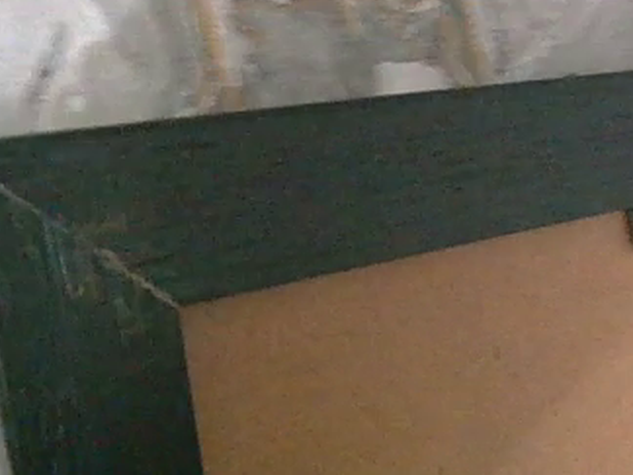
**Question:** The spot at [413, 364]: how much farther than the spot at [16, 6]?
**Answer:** ~2.4 cm

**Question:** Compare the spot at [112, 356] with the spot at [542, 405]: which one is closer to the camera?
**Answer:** the spot at [112, 356]

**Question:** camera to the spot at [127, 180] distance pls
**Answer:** ~8.2 cm

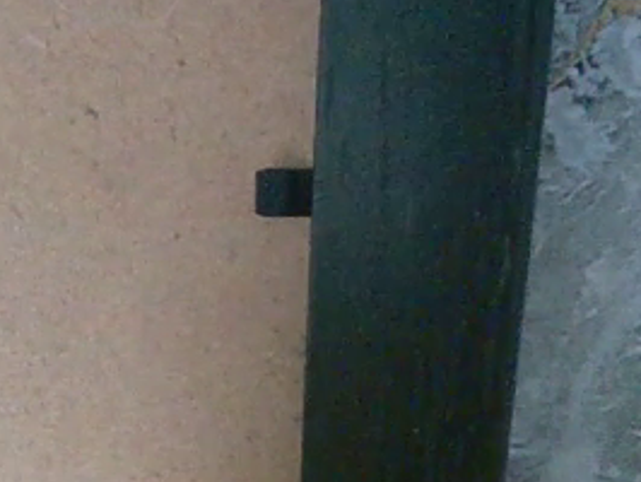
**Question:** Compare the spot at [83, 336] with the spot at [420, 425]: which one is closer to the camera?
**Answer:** the spot at [420, 425]

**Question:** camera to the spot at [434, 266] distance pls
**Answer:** ~7.9 cm

